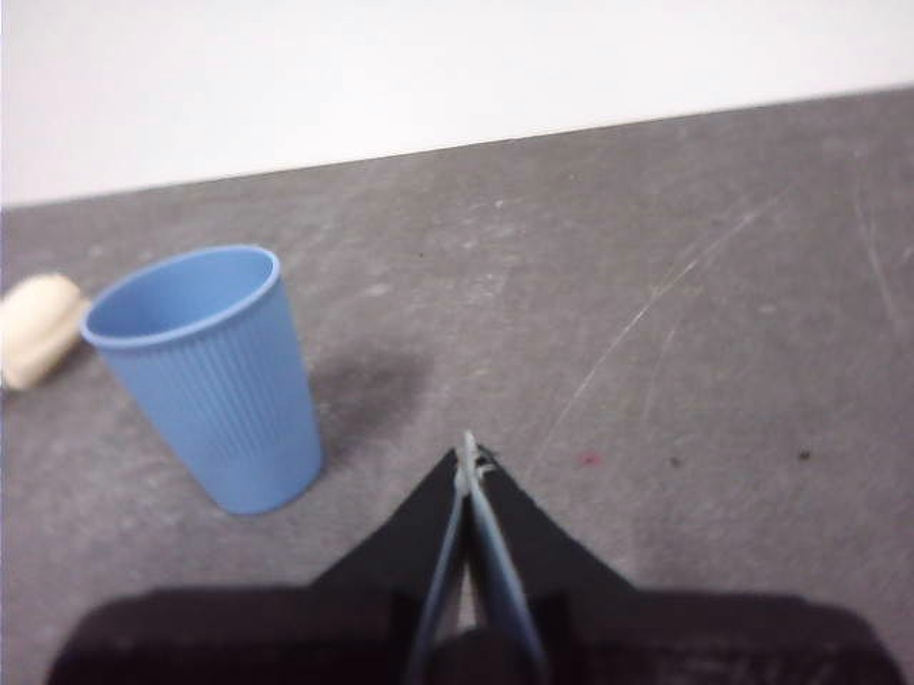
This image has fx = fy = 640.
How long is the cup from one end to the other, in centimeters? Leave out the unit.
12.4
From this photo, how wide is the cup, in centimeters? Leave out the unit.
7.2
